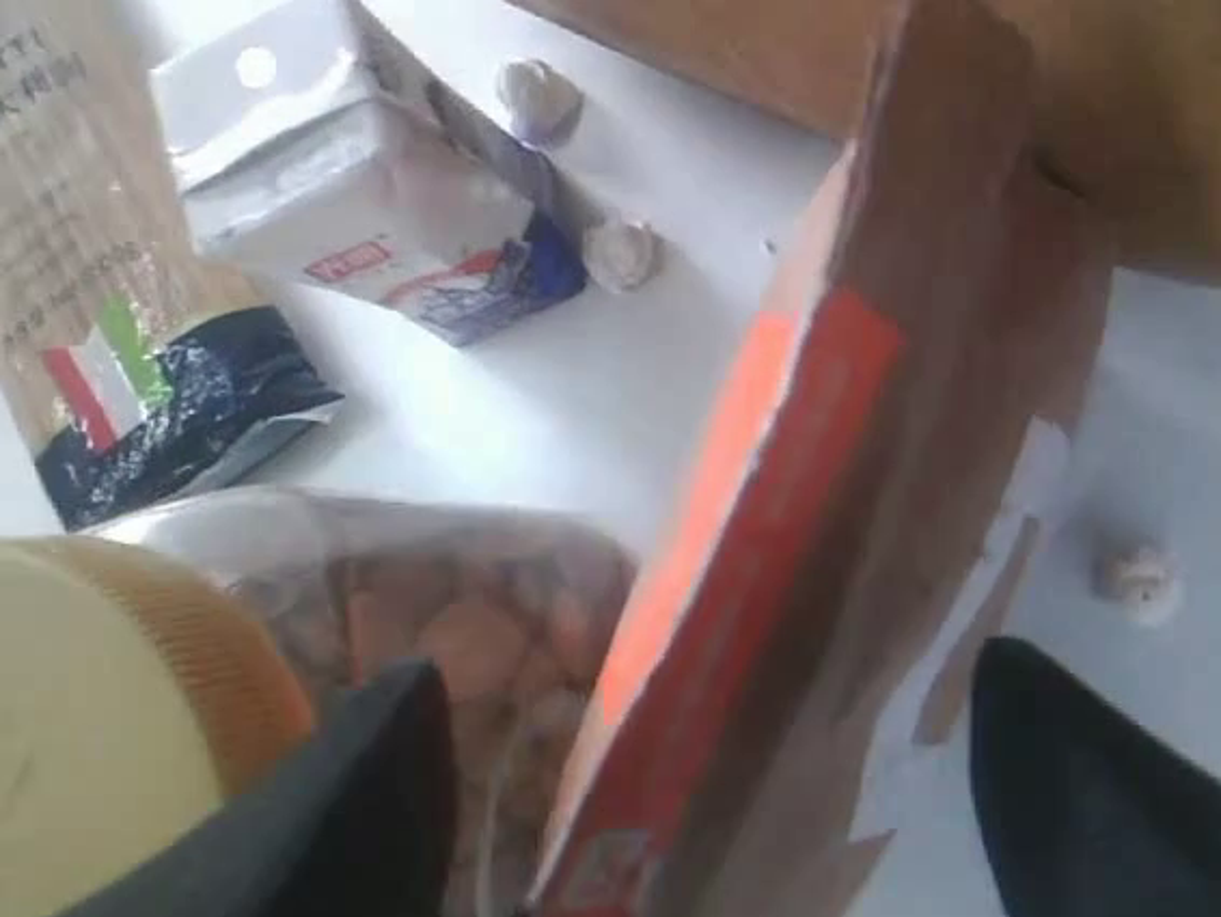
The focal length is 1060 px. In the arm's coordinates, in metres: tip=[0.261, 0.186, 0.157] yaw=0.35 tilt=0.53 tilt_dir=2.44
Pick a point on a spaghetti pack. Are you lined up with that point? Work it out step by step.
Spaghetti pack: at (111, 279)
Going straight down, the gripper lands at: (682, 756)
Error right in the picture ≈ -0.199 m
Error up in the picture ≈ 0.100 m
Picture right, in the arm's axes = (cos(yaw), sin(yaw)) = (cos(0.35), sin(0.35)) = (0.939, 0.343)
Picture up, in the arm's axes = (-sin(yaw), cos(yaw)) = (-0.343, 0.939)
Move = error right × picture right + error up × picture up = -0.199 × (0.939, 0.343) + 0.100 × (-0.343, 0.939) = (-0.221, 0.026) m
Target = tip + move = (0.261, 0.186) + (-0.221, 0.026) = (0.040, 0.212) m
Length of the move = √((-0.221)² + 0.026²) = 0.223 m
Lined up (within 0.02 m)? 0.223 ≥ 0.02, so no
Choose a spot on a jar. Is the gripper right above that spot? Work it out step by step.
Jar: at (132, 713)
Going straight down, the gripper lands at: (682, 756)
Error right in the picture ≈ -0.061 m
Error up in the picture ≈ 0.004 m
Picture right, in the arm's axes = (cos(yaw), sin(yaw)) = (cos(0.35), sin(0.35)) = (0.939, 0.343)
Picture up, in the arm's axes = (-sin(yaw), cos(yaw)) = (-0.343, 0.939)
Move = error right × picture right + error up × picture up = -0.061 × (0.939, 0.343) + 0.004 × (-0.343, 0.939) = (-0.059, -0.017) m
Target = tip + move = (0.261, 0.186) + (-0.059, -0.017) = (0.202, 0.169) m
Length of the move = √((-0.059)² + (-0.017)²) = 0.061 m
Lined up (within 0.02 m)? 0.061 ≥ 0.02, so no
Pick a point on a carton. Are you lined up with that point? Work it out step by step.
Carton: at (378, 197)
Going straight down, the gripper lands at: (682, 756)
Error right in the picture ≈ -0.071 m
Error up in the picture ≈ 0.088 m
Picture right, in the arm's axes = (cos(yaw), sin(yaw)) = (cos(0.35), sin(0.35)) = (0.939, 0.343)
Picture up, in the arm's axes = (-sin(yaw), cos(yaw)) = (-0.343, 0.939)
Move = error right × picture right + error up × picture up = -0.071 × (0.939, 0.343) + 0.088 × (-0.343, 0.939) = (-0.097, 0.058) m
Target = tip + move = (0.261, 0.186) + (-0.097, 0.058) = (0.164, 0.244) m
Length of the move = √((-0.097)² + 0.058²) = 0.113 m
Lined up (within 0.02 m)? 0.113 ≥ 0.02, so no
